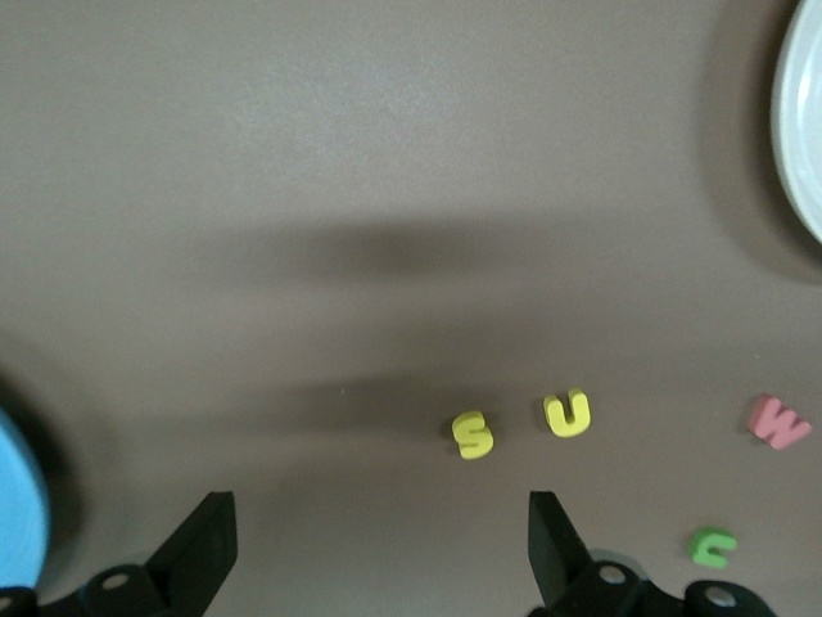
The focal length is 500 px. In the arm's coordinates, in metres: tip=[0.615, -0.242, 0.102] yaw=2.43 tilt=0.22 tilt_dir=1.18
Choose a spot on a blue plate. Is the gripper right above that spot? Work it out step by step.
Blue plate: pixel (23, 498)
Where the gripper would land: (380, 370)
Offset right in the image: about -0.190 m
Offset up in the image: about -0.057 m
Image right, in the arm's axes = (cos(yaw), sin(yaw)) = (cos(2.43), sin(2.43)) = (-0.757, 0.653)
Image up, in the arm's axes = (-sin(yaw), cos(yaw)) = (-0.653, -0.757)
Move = offset right * image right + offset up * image up = -0.190 * (-0.757, 0.653) + (-0.057) * (-0.653, -0.757) = (0.181, -0.081) m
Target = tip + move = (0.615, -0.242) + (0.181, -0.081) = (0.796, -0.323) m
Length of the move = sqrt(0.181^2 + (-0.081)^2) = 0.198 m
Lined up (within 0.02 m)? 0.198 >= 0.02, so no
